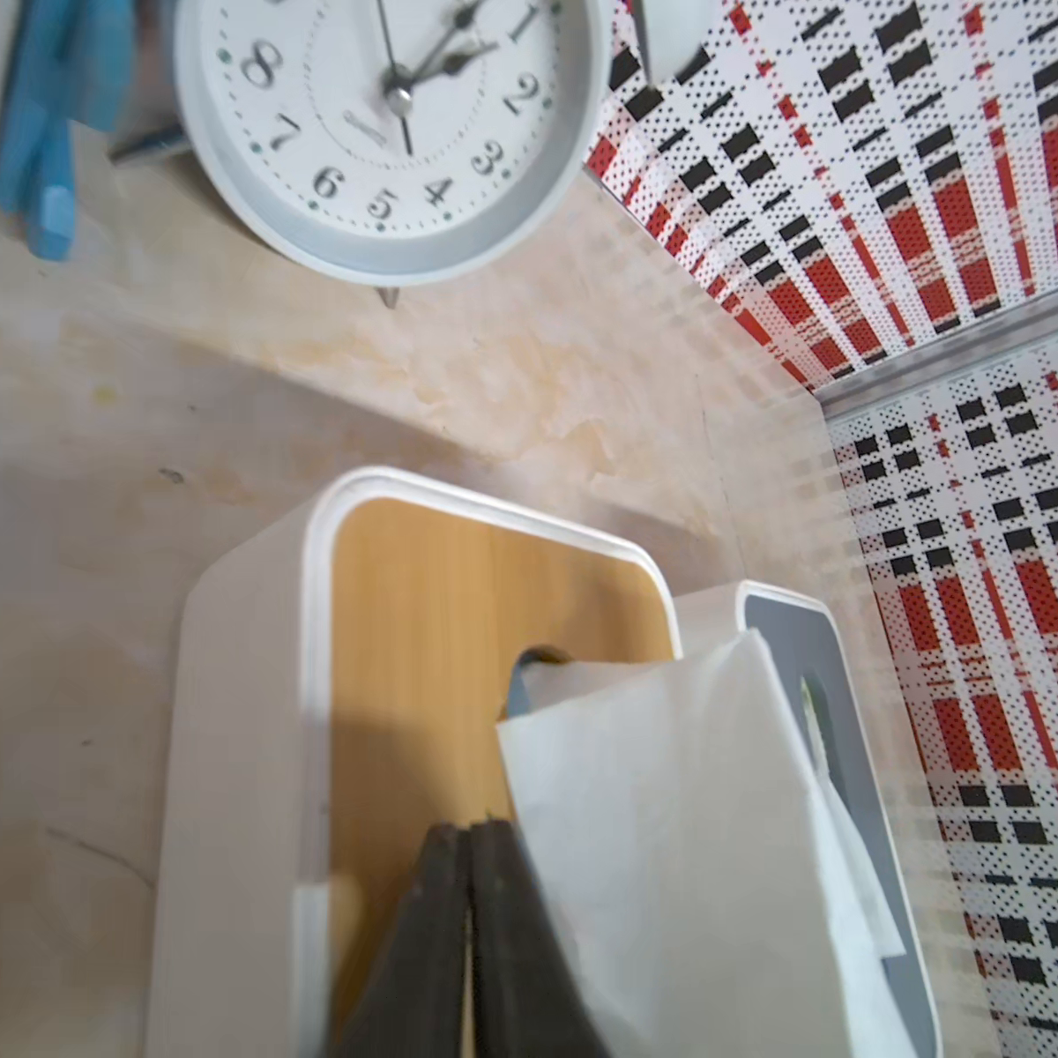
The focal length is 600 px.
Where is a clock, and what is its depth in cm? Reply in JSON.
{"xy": [392, 126], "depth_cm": 15.6}
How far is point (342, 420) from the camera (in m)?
0.189
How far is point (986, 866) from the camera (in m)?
0.591
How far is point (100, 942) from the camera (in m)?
0.113
